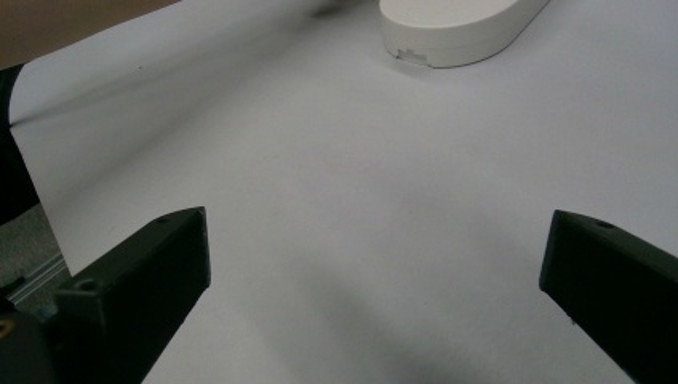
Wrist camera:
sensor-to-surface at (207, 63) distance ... 33 cm
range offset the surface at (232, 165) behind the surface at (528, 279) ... 9 cm
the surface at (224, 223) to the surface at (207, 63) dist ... 20 cm
